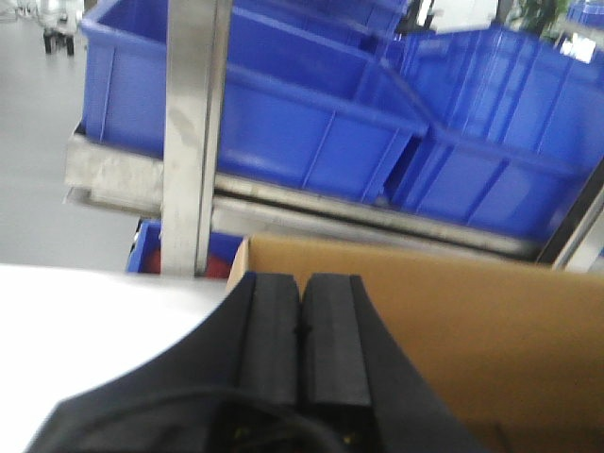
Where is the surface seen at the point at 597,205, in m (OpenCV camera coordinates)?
(0.464, -0.002, 0.710)

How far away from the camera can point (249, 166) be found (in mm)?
685

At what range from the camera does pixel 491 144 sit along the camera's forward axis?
0.734 m

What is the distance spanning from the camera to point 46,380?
0.526m

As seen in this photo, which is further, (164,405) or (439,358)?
(439,358)

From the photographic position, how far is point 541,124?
0.760 m

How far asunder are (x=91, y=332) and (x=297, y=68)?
615 mm

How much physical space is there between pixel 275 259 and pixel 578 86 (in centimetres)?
63.8

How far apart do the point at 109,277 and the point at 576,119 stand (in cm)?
77.7

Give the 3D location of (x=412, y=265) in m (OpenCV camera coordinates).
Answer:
(0.107, 0.052, 0.410)

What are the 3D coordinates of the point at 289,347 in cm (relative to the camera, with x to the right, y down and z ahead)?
(0.0, 2.7, 8.9)

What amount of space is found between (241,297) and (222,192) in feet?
1.899

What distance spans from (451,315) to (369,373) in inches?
15.44

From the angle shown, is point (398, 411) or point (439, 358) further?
point (439, 358)

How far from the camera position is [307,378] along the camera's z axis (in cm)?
8.0

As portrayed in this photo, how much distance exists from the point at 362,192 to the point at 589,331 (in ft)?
1.201

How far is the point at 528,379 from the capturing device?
49.7cm

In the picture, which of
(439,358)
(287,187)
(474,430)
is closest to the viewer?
(439,358)

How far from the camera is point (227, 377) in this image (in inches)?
2.91

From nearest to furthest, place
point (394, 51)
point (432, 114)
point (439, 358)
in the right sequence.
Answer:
1. point (439, 358)
2. point (432, 114)
3. point (394, 51)

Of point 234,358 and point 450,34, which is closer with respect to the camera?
point 234,358

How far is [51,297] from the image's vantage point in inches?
24.40

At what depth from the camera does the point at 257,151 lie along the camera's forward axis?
2.213 feet
